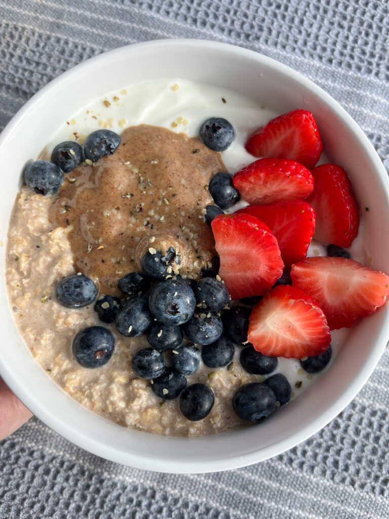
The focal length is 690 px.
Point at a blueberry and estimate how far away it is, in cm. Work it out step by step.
Pixel: (172, 302)
Edge pixels: (149, 304), (195, 299)
Apparent span = sqrt((195 - 149)**2 + (304 - 299)**2) = 46 px
Real span ~ 1.6 cm
Depth = focal length * real span / apparent span = 690 * 1.6 / 46 = 24.0 cm
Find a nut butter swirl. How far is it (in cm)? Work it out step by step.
Pixel: (139, 204)
Edge pixels: (72, 249), (219, 154)
Apparent span = sqrt((219 - 72)**2 + (249 - 154)**2) = 175 px
Real span ~ 6.2 cm
Depth = focal length * real span / apparent span = 690 * 6.2 / 175 = 24.4 cm
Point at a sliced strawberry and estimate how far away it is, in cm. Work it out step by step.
Pixel: (246, 255)
Edge pixels: (231, 214), (261, 294)
Apparent span = sqrt((261 - 231)**2 + (294 - 214)**2) = 85 px
Real span ~ 2.9 cm
Depth = focal length * real span / apparent span = 690 * 2.9 / 85 = 23.5 cm
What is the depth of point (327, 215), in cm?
24.9
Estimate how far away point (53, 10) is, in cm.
28.8
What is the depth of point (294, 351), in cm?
23.9
